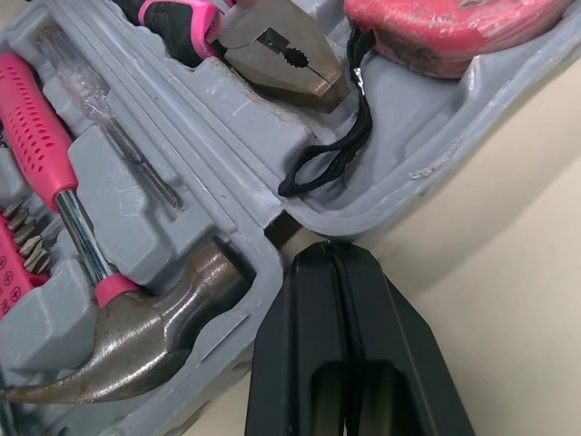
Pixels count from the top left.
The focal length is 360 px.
### Please report the distance between the lens and pixel <375, 221>. A rough figure will do.
0.08 metres

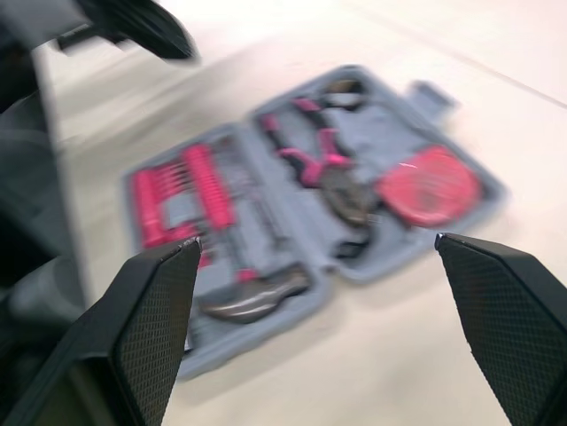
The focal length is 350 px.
### Please report the distance between the lens and pixel <367, 85>. A rough figure will do.
0.32 metres

